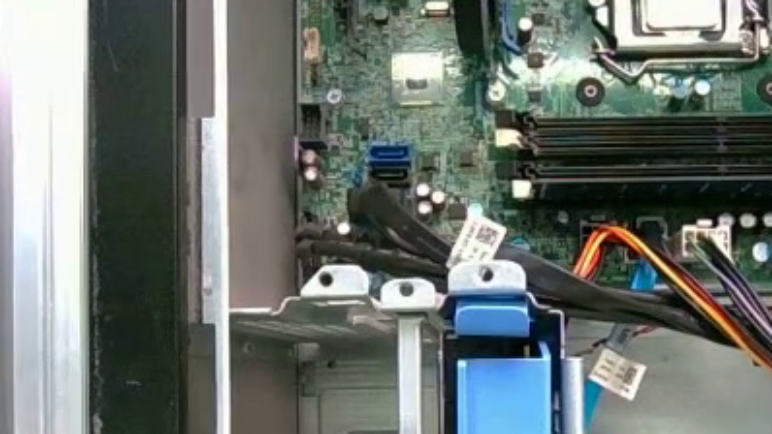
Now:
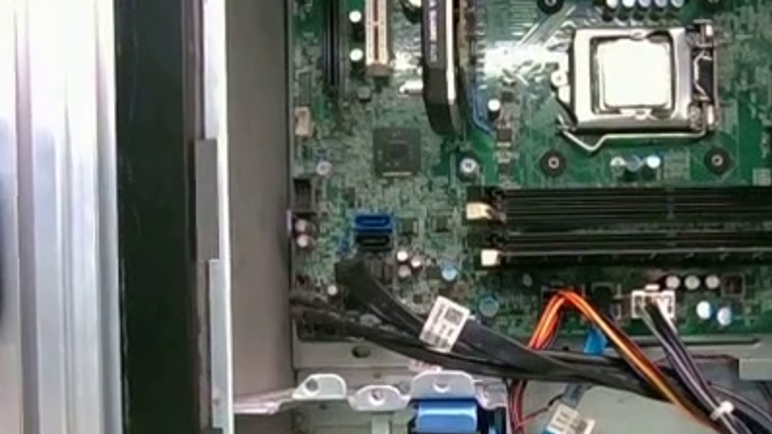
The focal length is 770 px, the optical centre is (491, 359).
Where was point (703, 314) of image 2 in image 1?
[759, 257]
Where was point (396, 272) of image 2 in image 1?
[416, 208]
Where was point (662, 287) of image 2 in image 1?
[715, 223]
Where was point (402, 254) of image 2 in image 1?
[422, 189]
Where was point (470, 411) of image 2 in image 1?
[521, 309]
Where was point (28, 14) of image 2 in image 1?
out of view
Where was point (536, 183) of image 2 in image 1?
[571, 112]
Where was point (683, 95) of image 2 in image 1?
[734, 16]
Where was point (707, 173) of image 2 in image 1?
[760, 103]
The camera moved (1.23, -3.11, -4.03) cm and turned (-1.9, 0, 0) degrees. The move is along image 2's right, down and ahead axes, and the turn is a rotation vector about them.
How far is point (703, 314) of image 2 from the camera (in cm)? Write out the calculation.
Match in image 1: (759, 257)
Lens distortion: small
Corrected for the turn = (759, 257) rotated by (1.9, 0, 0) degrees = (760, 231)
Disparity in y = 231 − 314 = -83 px
Pixels from centre = 231 − 359 = -128 px
Depth = (focal length × move down − pixels from centre × move ahead) / disparity = (770 × (-3.11) − (-128) × (-4.03)) / (-83) = (-2394.7 − 515.84) / (-83) = -2910.54 / (-83) = 35.1 cm
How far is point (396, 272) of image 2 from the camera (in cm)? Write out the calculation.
Match in image 1: (416, 208)
Lens distortion: small
Corrected for the turn = (416, 208) rotated by (1.9, 0, 0) degrees = (415, 181)
Disparity in y = 181 − 272 = -91 px
Pixels from centre = 181 − 359 = -178 px
Depth = (focal length × move down − pixels from centre × move ahead) / disparity = (770 × (-3.11) − (-178) × (-4.03)) / (-91) = (-2394.7 − 717.34) / (-91) = -3112.04 / (-91) = 34.2 cm
